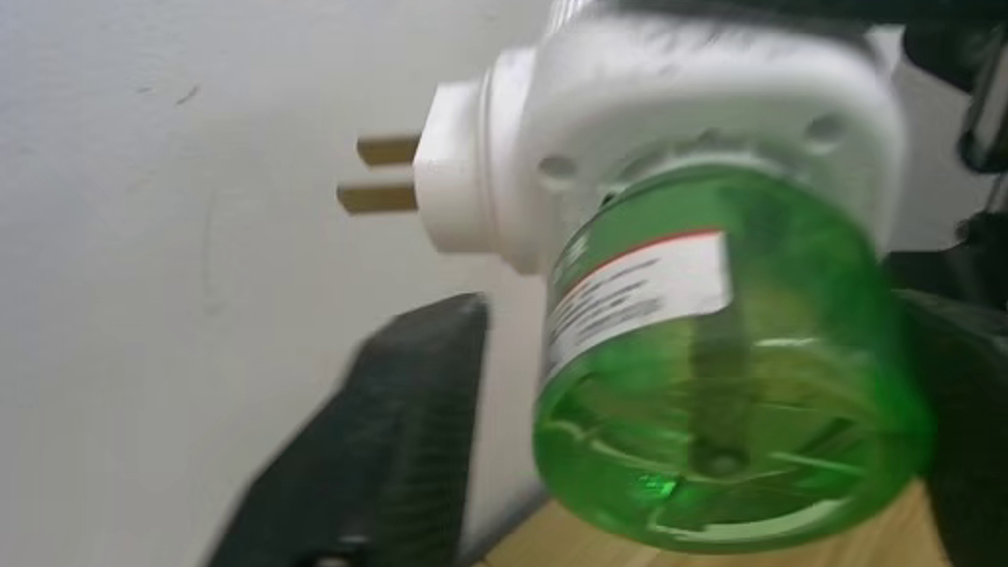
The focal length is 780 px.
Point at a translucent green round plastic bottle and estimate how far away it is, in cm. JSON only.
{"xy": [731, 407], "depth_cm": 7.7}
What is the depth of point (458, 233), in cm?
10.1
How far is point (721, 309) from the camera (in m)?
0.075
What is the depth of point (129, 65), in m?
0.140
